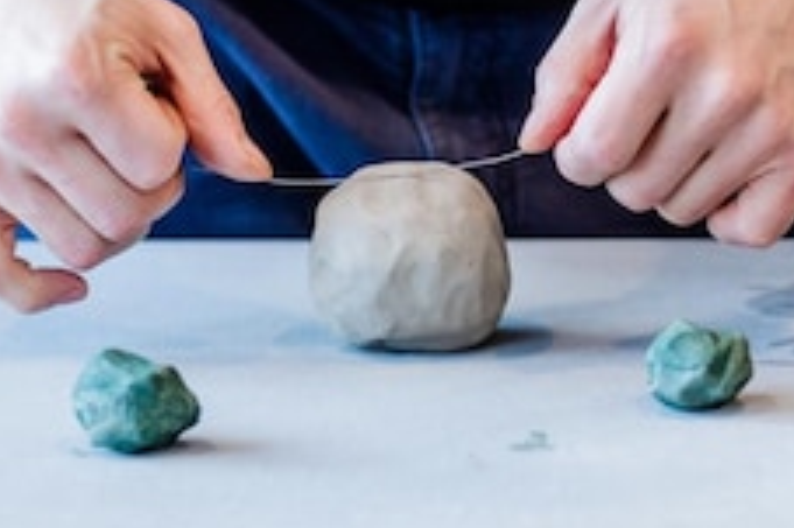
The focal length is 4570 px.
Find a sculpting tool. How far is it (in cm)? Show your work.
Pixel: (341, 180)
Edges: (260, 183), (533, 155)
Span in the image = sqrt((533 - 260)^2 + (183 - 155)^2) = 274 px
Real span ≈ 11.1 cm
Depth = focal length * real span / span in the image = 4570 * 11.1 / 274 = 185.1 cm
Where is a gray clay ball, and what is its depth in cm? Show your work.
Pixel: (410, 257)
Edges: (316, 225), (505, 291)
Span in the image = sqrt((505 - 316)^2 + (291 - 225)^2) = 200 px
Real span ≈ 7.5 cm
Depth = focal length * real span / span in the image = 4570 * 7.5 / 200 = 171.4 cm
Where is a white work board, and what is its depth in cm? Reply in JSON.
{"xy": [463, 449], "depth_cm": 162.4}
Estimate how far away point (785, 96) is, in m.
1.723
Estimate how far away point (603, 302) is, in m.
1.779
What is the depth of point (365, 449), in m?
1.626
